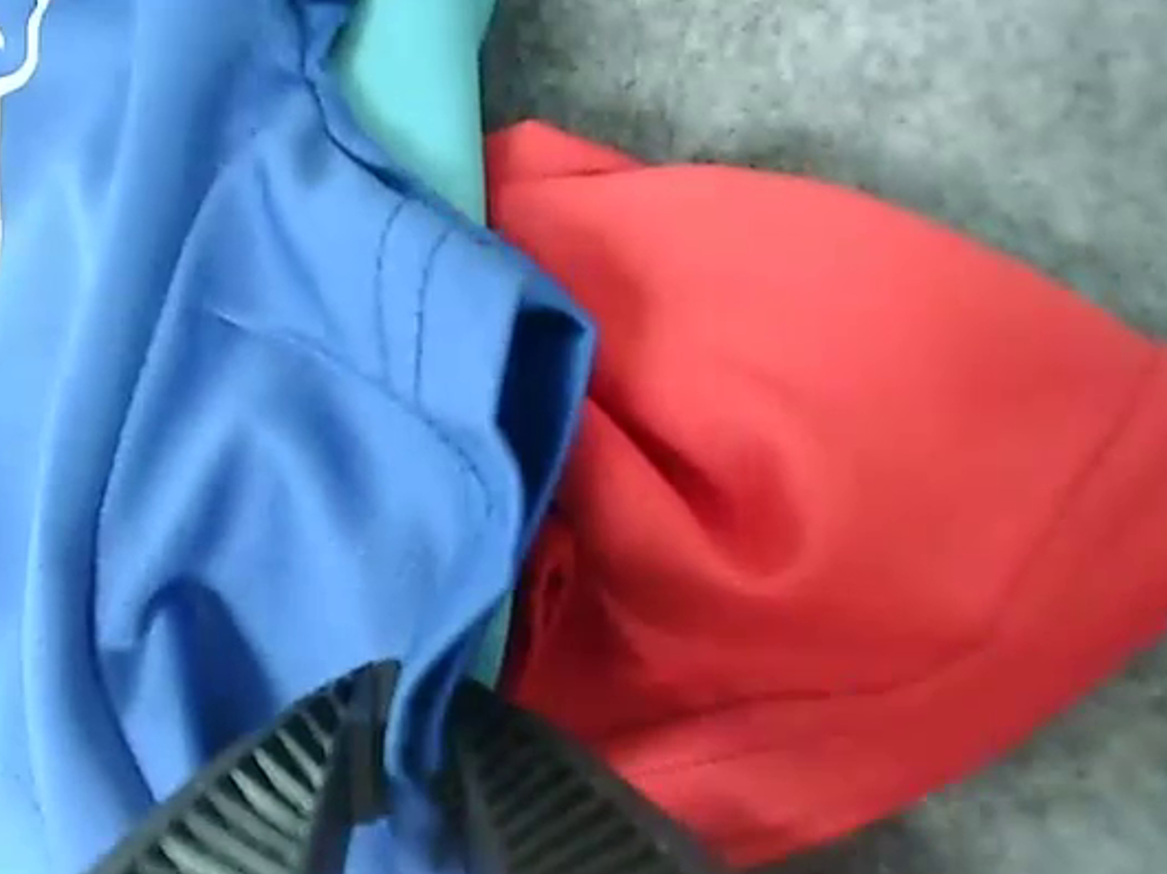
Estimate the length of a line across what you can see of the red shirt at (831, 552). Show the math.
Real size: about 8.0 cm
Endpoints: (831, 186), (831, 837)
Size in the image = 837 - 186 = 651 px
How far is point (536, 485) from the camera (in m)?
0.099
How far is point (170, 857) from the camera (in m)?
0.092
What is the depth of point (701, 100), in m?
0.150
